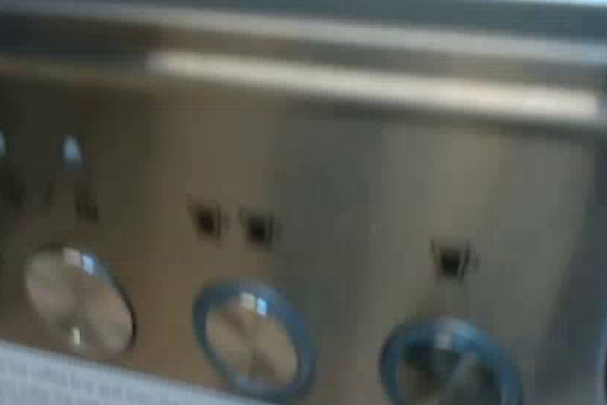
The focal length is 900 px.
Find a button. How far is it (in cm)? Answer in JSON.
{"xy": [73, 291], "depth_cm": 14.5}
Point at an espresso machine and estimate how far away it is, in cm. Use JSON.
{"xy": [411, 254], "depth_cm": 11.5}
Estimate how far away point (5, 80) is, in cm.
12.5
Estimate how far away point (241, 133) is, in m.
0.115
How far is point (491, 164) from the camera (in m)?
0.104
